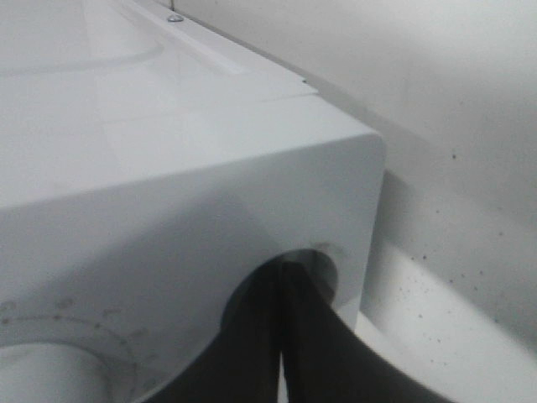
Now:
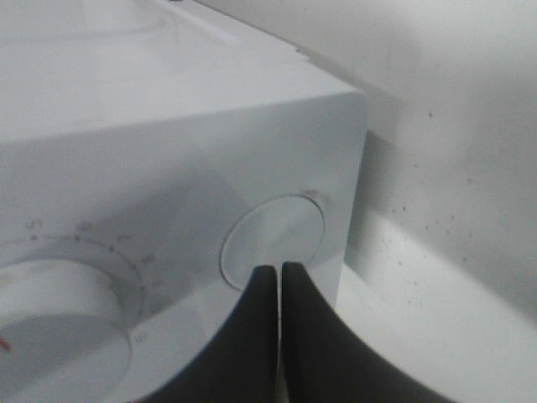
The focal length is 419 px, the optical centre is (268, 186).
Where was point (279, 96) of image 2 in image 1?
[286, 146]
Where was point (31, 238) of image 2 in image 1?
[3, 321]
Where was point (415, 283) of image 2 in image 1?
[439, 340]
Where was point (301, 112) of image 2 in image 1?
[311, 162]
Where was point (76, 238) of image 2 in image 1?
[56, 318]
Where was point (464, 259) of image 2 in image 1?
[496, 319]
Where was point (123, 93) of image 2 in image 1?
[111, 147]
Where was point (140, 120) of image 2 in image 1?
[128, 182]
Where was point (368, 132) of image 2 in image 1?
[385, 173]
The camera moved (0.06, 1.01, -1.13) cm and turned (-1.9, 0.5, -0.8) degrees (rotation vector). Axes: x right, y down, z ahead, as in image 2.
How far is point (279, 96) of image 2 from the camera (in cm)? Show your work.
Match in image 1: (286, 146)
Lens distortion: small
With the camera's turn undone = (286, 146) rotated by (1.9, -0.5, 0.8) degrees = (283, 132)
Shift in y = 132 - 96 = 36 px
Pixels from centre = 132 - 186 = -54 px
Depth = (focal length * move down - pixels from centre * move ahead) / shift = (419 * 1.01 - (-54) * (-1.13)) / 36 = (423.19 - 61.02) / 36 = 362.17 / 36 = 10.1 cm
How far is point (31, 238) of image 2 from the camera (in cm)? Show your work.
Match in image 1: (3, 321)
Lens distortion: small
With the camera's turn undone = (3, 321) rotated by (1.9, -0.5, 0.8) degrees = (-1, 303)
Shift in y = 303 - 238 = 65 px
Pixels from centre = 303 - 186 = 117 px
Depth = (focal length * move down - pixels from centre * move ahead) / shift = (419 * 1.01 - 117 * (-1.13)) / 65 = (423.19 - (-132.21)) / 65 = 555.4 / 65 = 8.5 cm
